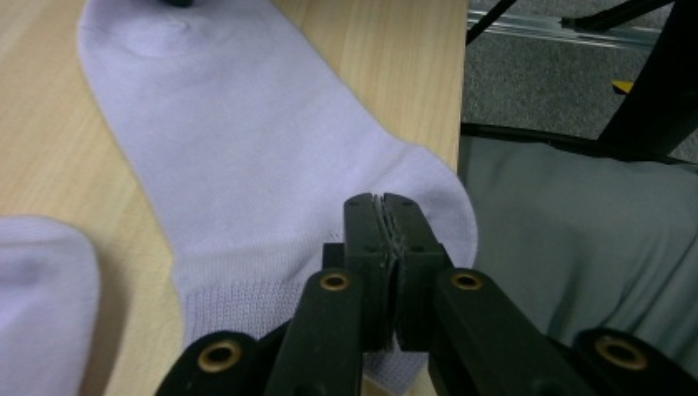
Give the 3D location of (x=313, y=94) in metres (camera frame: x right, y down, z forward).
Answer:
(-0.014, -0.041, 0.143)

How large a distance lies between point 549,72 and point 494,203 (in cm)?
92.4

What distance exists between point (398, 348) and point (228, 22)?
15.0cm

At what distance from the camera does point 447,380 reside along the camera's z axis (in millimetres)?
69

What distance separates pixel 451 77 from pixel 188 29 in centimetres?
11.4

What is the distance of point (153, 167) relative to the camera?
0.129m

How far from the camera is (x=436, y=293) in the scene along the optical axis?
7.0 cm

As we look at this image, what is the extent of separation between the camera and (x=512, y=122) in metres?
0.853

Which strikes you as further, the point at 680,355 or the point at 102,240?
the point at 680,355

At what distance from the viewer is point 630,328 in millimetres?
151

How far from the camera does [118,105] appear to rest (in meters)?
0.140

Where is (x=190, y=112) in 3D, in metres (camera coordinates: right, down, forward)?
(-0.062, -0.033, 0.139)

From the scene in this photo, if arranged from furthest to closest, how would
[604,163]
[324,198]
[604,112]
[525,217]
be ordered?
[604,112] → [604,163] → [525,217] → [324,198]

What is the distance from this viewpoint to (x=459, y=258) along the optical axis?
10.5 cm

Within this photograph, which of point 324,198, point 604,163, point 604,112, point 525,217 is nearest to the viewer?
point 324,198

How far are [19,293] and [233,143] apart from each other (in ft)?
0.262

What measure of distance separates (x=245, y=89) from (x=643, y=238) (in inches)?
7.20

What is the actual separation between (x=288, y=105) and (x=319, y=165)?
0.100 ft

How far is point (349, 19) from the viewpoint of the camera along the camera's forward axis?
0.530 ft

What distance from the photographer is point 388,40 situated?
15.6cm

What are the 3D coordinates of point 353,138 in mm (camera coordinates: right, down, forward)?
(2, -22, 133)

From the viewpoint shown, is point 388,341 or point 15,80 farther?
point 15,80

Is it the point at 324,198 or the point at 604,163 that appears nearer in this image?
the point at 324,198
